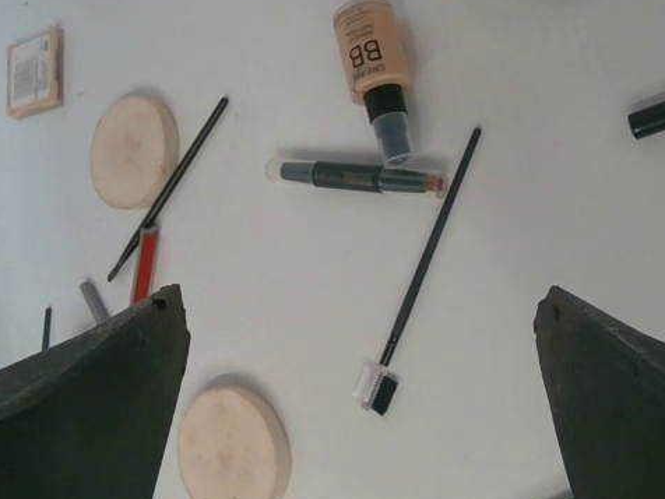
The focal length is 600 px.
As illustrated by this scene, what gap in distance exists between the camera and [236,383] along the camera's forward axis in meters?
0.419

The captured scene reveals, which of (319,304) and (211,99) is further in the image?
(211,99)

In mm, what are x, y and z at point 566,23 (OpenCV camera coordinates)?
(124, -120, 306)

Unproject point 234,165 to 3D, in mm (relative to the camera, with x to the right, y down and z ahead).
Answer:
(-69, -59, 428)

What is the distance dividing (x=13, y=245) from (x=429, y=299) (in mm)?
420

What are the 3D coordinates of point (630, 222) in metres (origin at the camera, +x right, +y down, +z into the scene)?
(0.147, -0.013, 0.287)

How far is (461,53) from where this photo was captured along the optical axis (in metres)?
0.338

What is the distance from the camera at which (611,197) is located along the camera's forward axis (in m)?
0.292

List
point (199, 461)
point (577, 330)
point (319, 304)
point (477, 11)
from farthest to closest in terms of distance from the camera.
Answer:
point (199, 461) → point (319, 304) → point (477, 11) → point (577, 330)

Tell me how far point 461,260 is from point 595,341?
0.740 feet

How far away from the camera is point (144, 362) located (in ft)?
0.396

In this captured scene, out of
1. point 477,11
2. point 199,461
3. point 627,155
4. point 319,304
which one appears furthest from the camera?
point 199,461

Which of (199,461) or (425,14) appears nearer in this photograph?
(425,14)

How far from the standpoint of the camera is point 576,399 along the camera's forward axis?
12.0 cm

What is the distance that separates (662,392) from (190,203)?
0.398 meters

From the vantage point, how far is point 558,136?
1.007 feet

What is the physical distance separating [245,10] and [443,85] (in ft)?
0.558

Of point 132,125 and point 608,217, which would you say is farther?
point 132,125

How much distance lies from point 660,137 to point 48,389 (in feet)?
0.940

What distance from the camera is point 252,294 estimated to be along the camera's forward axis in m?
0.414

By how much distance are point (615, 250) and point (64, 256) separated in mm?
439

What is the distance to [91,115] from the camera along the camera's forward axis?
0.518m

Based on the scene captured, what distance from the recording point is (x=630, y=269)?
0.938 feet
